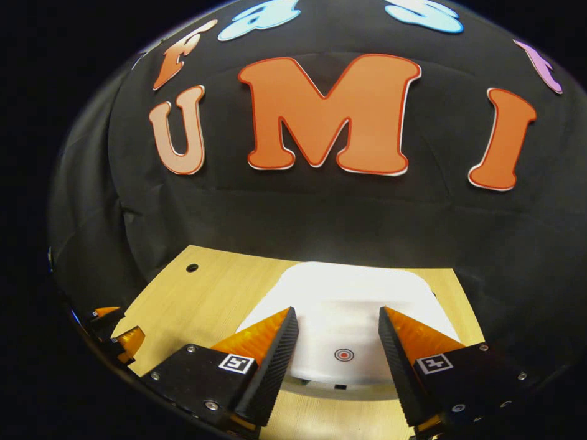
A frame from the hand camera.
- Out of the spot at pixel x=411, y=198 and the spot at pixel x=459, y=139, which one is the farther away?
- The spot at pixel x=411, y=198.
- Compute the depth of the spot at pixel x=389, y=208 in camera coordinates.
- Approx. 404 mm.
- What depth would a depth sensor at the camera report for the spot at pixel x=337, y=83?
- Approx. 262 mm.
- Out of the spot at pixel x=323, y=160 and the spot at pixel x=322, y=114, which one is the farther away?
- The spot at pixel x=323, y=160.
